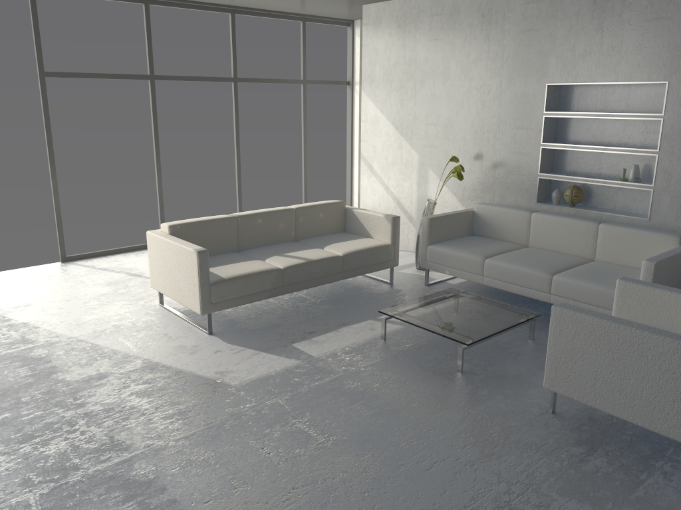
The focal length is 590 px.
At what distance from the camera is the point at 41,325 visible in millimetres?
4123

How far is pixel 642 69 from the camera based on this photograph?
4.21 metres

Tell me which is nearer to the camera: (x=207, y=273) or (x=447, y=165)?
(x=207, y=273)

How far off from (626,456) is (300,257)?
258 cm

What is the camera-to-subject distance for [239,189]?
6.82 m

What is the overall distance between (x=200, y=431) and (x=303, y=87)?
5185 mm

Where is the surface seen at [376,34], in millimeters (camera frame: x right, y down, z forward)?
(369, -2291, 6109)

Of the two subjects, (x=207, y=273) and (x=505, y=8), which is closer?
(x=207, y=273)

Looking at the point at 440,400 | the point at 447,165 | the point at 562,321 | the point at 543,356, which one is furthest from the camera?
the point at 447,165

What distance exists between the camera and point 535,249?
187 inches

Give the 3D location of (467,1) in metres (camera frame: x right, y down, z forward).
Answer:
(1.13, -2.24, 5.22)

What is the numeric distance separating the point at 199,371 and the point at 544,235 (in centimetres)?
292

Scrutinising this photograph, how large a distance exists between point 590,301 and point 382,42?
3.51 meters

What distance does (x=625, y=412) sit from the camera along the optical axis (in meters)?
2.62

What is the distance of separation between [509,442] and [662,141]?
268 cm

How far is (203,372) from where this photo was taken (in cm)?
342

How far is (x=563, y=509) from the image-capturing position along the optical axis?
2.29m

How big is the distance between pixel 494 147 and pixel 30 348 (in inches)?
157

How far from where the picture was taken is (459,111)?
547cm

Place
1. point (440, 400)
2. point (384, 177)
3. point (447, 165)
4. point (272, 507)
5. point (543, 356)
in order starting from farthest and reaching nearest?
point (384, 177) → point (447, 165) → point (543, 356) → point (440, 400) → point (272, 507)

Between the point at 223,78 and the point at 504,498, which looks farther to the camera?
the point at 223,78

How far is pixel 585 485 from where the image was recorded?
2.43m

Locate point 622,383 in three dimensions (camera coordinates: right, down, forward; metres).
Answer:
(1.25, 0.57, 2.61)
